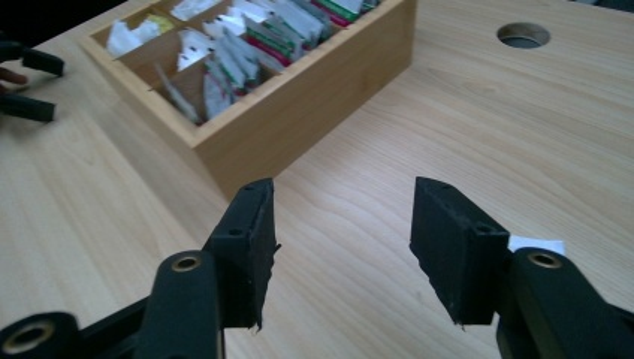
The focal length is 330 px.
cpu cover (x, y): Not in frame
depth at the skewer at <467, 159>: No skewer visible
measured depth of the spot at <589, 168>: 9.2 in
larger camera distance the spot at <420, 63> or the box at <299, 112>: The spot at <420, 63>
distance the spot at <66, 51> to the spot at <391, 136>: 19.0 in
